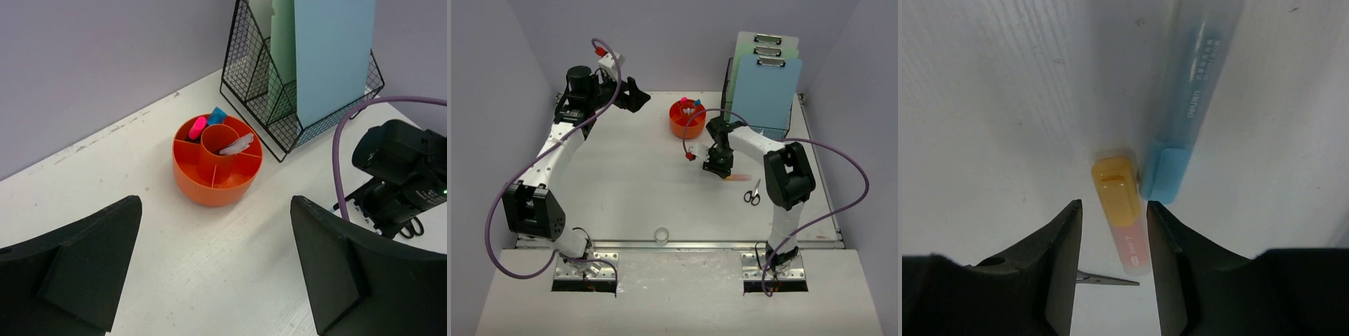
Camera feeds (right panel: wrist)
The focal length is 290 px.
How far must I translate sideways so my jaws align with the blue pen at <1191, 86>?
About 3.7 cm to the right, I think.
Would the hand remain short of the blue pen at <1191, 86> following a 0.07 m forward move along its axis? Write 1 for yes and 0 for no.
0
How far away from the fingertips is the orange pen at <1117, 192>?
It's 1.9 cm.
